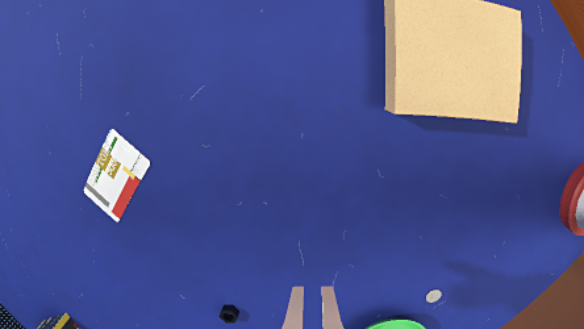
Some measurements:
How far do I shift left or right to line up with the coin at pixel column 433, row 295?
13.6 cm to the right
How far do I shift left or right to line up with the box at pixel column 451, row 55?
9.9 cm to the right
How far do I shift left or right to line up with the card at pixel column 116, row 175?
19.1 cm to the left
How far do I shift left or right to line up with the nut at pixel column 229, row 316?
9.1 cm to the left
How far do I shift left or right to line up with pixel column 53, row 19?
26.2 cm to the left
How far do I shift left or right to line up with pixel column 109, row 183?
20.2 cm to the left
